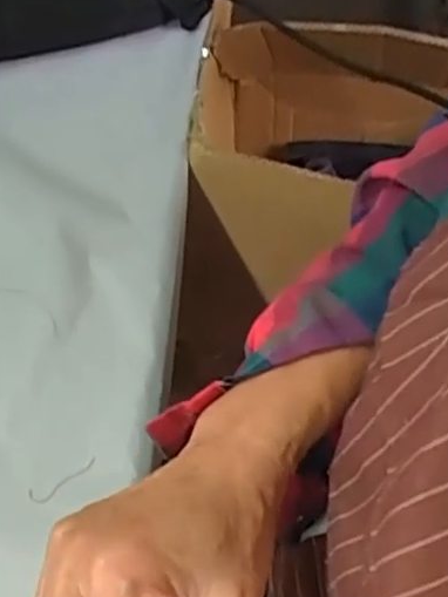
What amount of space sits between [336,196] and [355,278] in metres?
0.22

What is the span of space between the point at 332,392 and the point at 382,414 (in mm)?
49

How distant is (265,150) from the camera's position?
113.9 cm

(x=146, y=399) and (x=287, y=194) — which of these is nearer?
(x=146, y=399)

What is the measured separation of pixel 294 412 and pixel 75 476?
0.546ft

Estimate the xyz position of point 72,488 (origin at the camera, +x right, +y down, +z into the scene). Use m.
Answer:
(-0.086, 0.107, 0.396)

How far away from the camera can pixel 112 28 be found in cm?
62.6

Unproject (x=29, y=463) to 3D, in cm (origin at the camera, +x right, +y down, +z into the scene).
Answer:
(-11.2, 9.5, 40.2)

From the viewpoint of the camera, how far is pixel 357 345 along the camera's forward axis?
31.4 cm

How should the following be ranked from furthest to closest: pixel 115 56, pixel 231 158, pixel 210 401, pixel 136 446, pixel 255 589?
pixel 115 56
pixel 231 158
pixel 136 446
pixel 210 401
pixel 255 589

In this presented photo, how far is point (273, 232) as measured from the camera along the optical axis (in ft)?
1.92

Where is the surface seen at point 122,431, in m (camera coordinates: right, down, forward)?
(-0.060, 0.078, 0.419)

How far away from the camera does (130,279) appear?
48.8 centimetres

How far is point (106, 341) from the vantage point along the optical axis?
0.45m

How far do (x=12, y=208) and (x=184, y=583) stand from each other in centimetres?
34.7

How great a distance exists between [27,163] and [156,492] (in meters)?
0.35

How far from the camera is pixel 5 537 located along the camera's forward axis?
0.38 m

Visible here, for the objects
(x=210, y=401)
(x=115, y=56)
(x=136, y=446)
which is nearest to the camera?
(x=210, y=401)

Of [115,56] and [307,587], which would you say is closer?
[307,587]

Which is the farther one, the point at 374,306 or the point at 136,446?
the point at 136,446

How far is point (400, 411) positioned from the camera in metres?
0.24

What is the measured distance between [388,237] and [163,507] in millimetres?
170

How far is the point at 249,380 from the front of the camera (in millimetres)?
310
